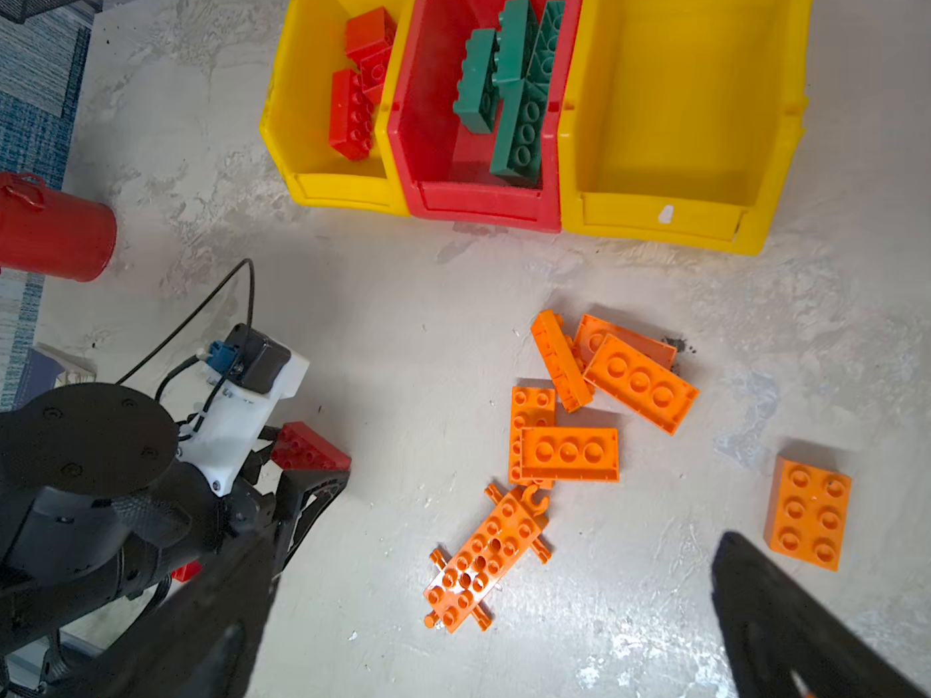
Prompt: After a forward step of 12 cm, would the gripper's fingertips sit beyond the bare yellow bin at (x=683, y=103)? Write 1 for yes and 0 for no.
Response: 0

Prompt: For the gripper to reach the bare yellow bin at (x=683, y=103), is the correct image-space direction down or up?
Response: Up.

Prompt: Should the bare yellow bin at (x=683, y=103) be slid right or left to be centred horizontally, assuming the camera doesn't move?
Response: Left.

